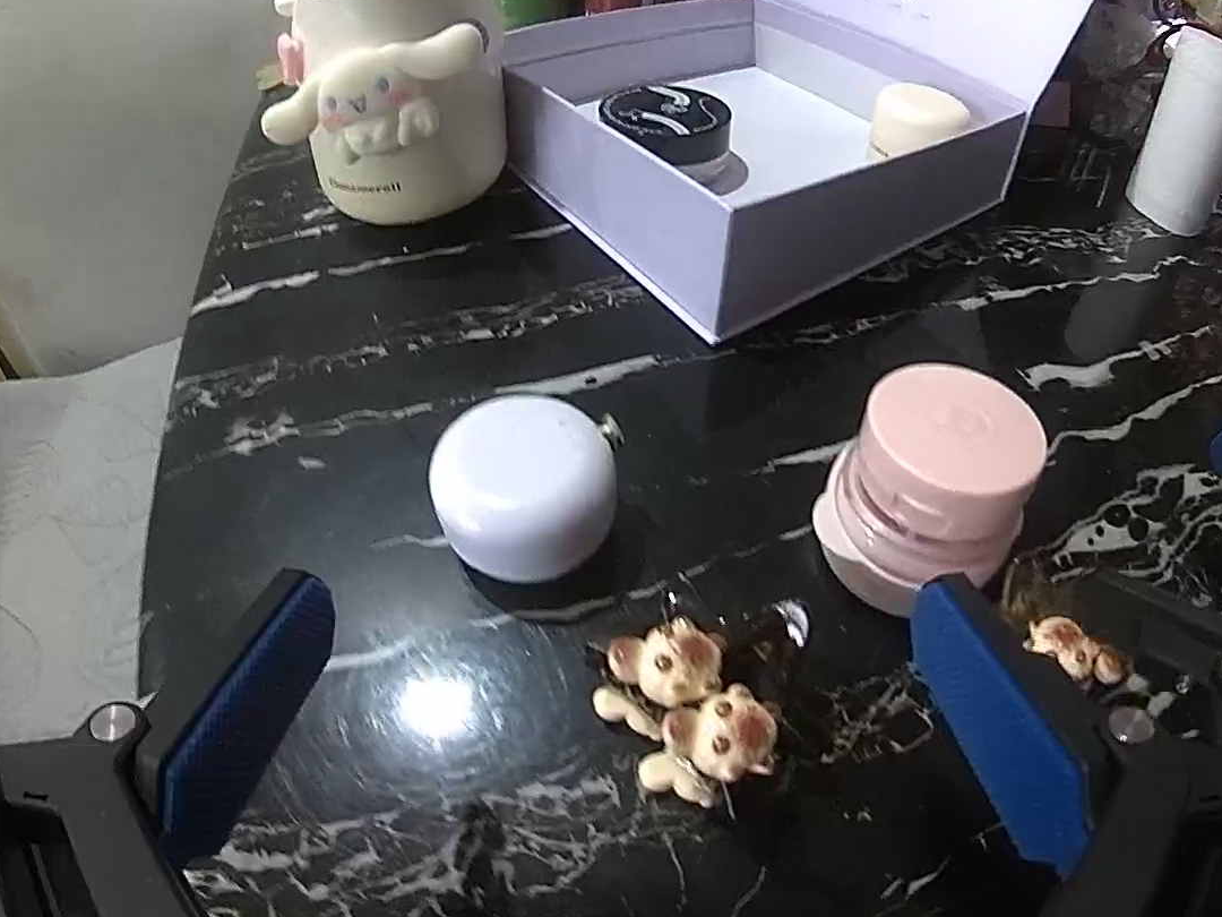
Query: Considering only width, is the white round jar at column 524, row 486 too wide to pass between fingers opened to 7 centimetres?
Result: no
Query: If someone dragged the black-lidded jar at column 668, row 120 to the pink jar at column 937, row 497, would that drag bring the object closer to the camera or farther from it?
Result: closer
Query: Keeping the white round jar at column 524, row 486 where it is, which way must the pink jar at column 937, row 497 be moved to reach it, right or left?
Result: left
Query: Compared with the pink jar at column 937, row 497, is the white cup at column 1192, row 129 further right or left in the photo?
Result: right
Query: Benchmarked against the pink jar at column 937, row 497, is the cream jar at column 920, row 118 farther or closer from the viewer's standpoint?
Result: farther
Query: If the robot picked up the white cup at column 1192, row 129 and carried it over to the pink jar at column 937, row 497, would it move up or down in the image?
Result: down
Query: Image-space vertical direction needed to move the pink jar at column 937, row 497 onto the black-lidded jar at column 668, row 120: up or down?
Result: up
